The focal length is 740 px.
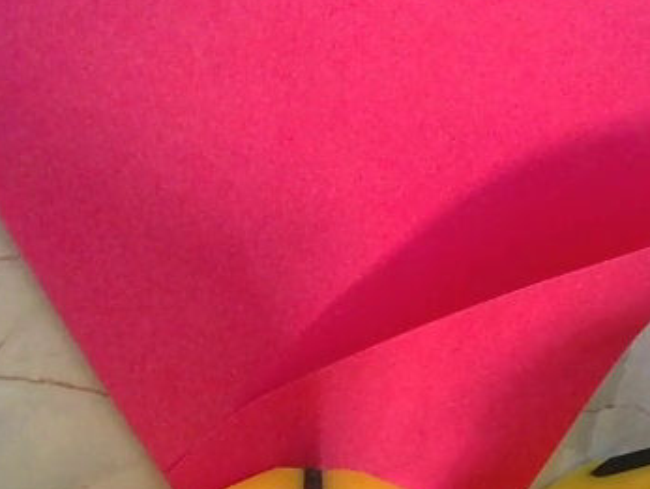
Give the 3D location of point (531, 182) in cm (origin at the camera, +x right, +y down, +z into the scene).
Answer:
(2.8, -0.8, 10.1)

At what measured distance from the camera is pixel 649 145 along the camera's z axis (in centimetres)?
11.4

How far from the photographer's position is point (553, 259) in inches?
4.27

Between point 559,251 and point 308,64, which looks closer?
point 308,64

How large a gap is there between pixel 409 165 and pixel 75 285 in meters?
0.041

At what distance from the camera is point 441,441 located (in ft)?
0.344

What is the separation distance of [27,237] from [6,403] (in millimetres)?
17

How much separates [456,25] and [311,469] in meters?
0.056

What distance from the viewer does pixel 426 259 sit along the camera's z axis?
9.4cm

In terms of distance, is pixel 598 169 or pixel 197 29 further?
pixel 598 169

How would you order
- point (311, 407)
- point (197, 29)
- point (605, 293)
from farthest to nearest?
point (605, 293) → point (311, 407) → point (197, 29)

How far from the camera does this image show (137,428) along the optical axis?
78 mm

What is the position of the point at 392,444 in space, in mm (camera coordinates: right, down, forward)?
(9, 27, 99)

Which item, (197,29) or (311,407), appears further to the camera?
(311,407)

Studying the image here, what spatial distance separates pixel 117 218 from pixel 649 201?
8.7cm

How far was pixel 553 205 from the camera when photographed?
10.5 cm

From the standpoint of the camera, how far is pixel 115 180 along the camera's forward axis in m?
0.069

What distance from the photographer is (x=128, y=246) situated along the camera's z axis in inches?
2.83

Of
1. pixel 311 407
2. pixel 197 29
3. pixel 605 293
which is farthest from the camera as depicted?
pixel 605 293

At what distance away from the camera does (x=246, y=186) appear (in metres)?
0.077

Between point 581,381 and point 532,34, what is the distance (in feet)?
0.193

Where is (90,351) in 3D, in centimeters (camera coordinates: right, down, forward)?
(-2.3, 1.1, 7.3)
